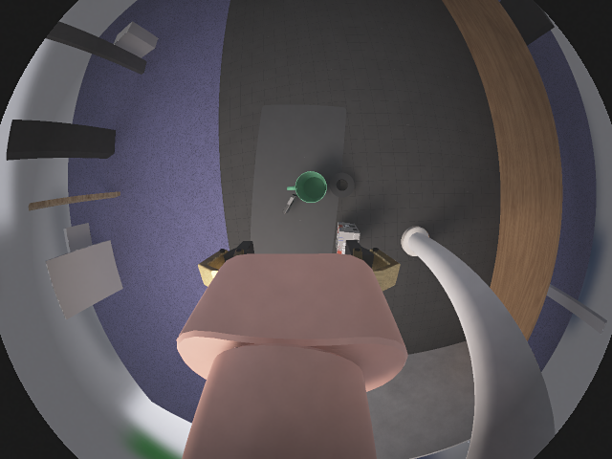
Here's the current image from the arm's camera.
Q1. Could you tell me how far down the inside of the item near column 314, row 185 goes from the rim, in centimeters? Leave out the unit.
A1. 8.7

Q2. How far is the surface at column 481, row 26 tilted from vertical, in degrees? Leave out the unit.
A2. 0

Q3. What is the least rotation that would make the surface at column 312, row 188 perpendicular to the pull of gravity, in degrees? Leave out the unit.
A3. 0

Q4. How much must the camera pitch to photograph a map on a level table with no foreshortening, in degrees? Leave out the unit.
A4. 13

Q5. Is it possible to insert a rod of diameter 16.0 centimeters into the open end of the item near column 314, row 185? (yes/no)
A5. No.

